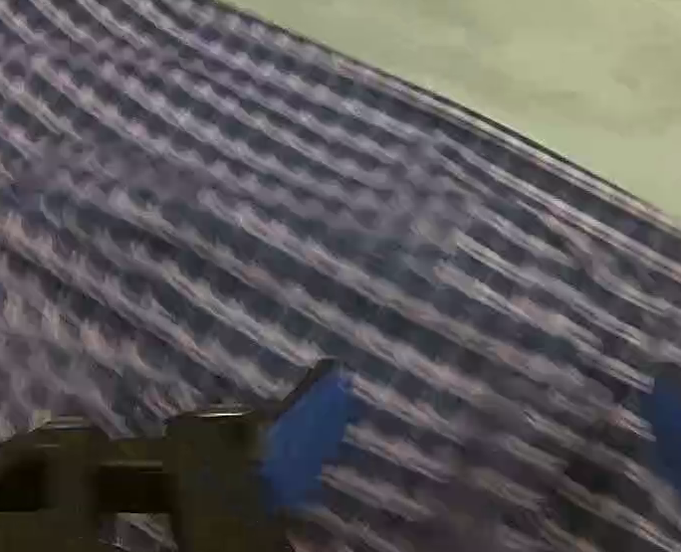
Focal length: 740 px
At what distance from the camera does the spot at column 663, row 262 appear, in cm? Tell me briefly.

15.6 cm or so.

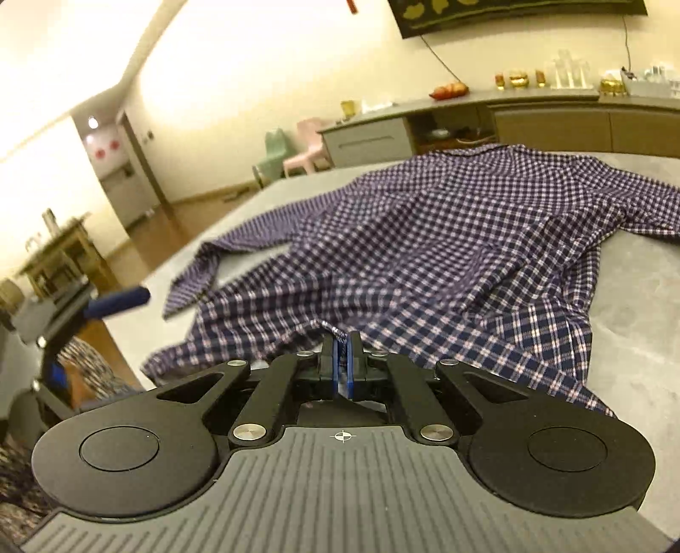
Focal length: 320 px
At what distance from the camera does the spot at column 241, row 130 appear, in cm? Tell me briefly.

283.8 cm or so.

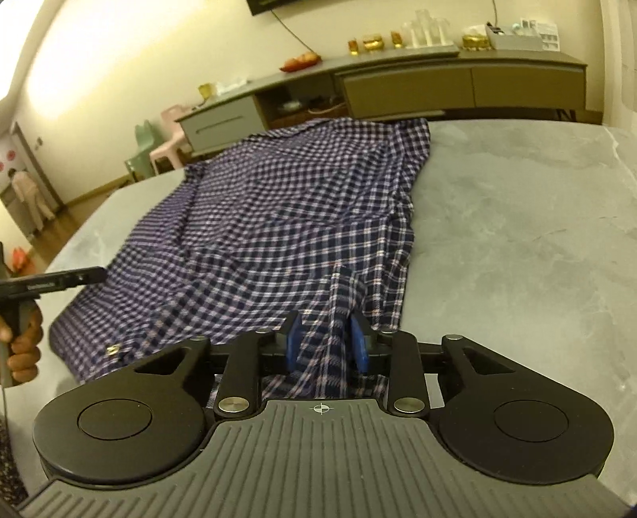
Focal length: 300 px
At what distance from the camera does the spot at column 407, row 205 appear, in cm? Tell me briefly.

26.0 cm or so.

